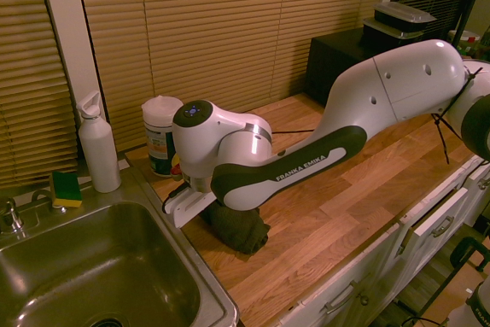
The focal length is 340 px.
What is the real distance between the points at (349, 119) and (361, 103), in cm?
2.9
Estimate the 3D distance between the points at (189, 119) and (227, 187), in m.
0.132
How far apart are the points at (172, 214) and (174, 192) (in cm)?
4.8
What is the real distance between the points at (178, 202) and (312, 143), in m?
0.306
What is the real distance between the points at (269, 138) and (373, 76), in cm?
21.0
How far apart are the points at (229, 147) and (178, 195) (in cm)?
17.3
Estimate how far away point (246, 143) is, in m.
0.572
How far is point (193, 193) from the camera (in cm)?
67.6
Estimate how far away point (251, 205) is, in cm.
54.9
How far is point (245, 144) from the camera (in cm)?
57.0
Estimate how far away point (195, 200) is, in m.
0.695
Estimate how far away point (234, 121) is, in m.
0.594
